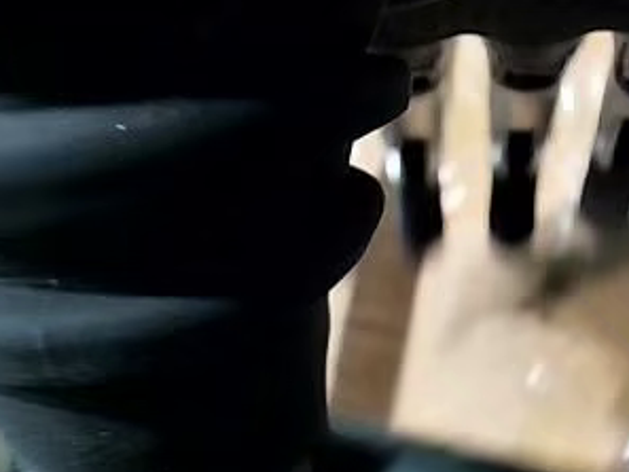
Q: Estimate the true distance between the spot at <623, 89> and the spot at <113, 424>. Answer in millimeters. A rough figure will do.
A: 119mm
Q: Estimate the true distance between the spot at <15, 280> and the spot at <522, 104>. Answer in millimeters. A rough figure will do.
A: 116mm
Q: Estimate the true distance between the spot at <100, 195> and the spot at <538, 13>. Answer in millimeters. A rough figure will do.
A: 74mm
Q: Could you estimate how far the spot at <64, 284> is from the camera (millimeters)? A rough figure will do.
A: 61mm
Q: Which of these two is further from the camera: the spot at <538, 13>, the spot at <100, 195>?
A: the spot at <538, 13>
